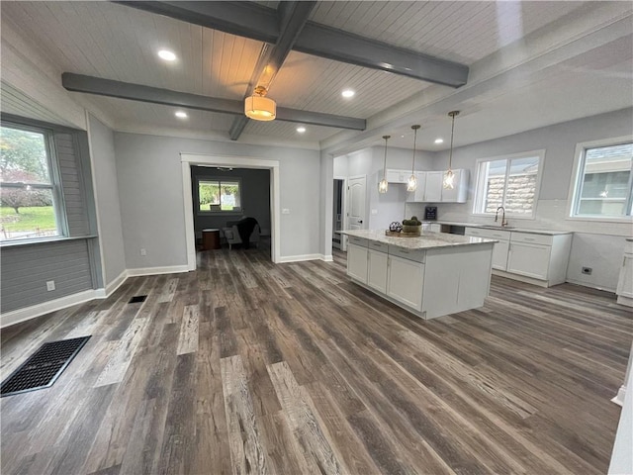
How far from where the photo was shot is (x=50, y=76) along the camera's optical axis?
8.43ft

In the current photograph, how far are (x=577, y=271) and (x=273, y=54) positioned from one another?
5.73 metres

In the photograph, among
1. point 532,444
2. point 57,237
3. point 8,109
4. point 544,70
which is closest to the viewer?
point 532,444

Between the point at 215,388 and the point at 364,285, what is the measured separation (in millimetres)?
2640

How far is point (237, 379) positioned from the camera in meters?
2.00

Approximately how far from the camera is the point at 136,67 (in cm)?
261

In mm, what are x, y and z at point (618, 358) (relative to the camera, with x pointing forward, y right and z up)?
(2281, 2737, -1098)

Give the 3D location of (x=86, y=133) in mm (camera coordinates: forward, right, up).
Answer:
(3342, -3052, 1385)

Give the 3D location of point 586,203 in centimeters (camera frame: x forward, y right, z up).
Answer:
(423, 453, 57)

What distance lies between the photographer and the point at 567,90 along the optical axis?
3057 millimetres

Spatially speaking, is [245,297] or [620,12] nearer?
[620,12]

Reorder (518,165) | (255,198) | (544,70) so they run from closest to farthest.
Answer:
(544,70) → (518,165) → (255,198)

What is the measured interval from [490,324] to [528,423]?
149 centimetres

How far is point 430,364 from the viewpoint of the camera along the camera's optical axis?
220cm

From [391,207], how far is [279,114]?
3847 mm

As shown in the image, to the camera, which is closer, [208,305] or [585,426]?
[585,426]

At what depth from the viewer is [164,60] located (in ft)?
8.15

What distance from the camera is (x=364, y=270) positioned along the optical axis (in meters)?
3.93

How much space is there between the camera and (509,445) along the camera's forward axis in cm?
146

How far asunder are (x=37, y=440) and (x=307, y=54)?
3.41 metres

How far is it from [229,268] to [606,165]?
6769 mm

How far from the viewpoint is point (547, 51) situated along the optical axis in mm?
1983

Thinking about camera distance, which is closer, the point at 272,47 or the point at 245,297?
the point at 272,47
